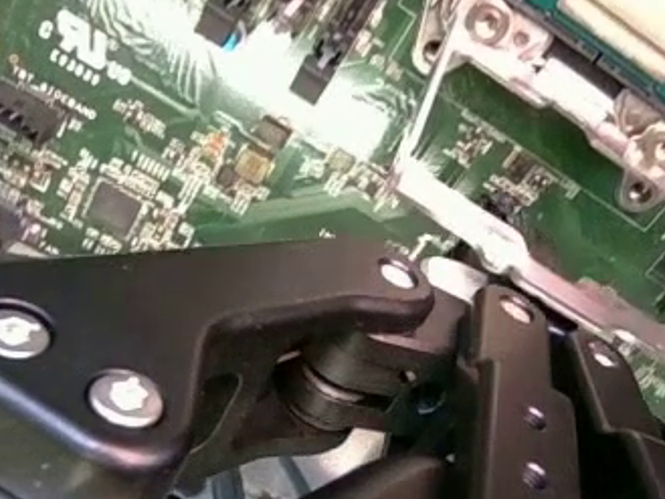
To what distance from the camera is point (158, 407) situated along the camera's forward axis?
7.6cm

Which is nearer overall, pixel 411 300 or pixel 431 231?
pixel 411 300

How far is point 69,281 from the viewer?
0.286 ft

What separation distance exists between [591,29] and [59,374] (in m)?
0.127

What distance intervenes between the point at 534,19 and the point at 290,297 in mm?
93

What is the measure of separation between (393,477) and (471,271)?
0.067 meters

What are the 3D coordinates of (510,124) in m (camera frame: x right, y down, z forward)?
(0.040, -0.028, 0.177)

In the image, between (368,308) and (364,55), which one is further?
(364,55)

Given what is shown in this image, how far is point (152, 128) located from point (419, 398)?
0.104 m

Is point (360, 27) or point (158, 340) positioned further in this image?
point (360, 27)

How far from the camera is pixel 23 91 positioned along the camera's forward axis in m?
0.193

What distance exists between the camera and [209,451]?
0.101 metres

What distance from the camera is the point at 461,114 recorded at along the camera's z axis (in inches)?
7.02

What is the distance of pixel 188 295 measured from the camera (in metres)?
0.094

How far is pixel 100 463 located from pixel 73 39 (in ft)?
0.450

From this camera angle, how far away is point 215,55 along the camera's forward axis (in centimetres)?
18.2

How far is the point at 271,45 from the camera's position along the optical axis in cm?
16.2

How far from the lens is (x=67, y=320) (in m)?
0.081

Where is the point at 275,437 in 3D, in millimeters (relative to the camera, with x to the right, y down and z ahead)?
(-7, 25, 109)

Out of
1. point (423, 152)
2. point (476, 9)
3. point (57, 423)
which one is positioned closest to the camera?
point (57, 423)

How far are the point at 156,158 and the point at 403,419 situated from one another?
104 millimetres

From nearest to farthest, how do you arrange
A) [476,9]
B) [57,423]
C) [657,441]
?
[57,423], [657,441], [476,9]

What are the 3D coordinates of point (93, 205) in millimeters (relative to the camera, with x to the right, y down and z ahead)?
(-56, -10, 203)
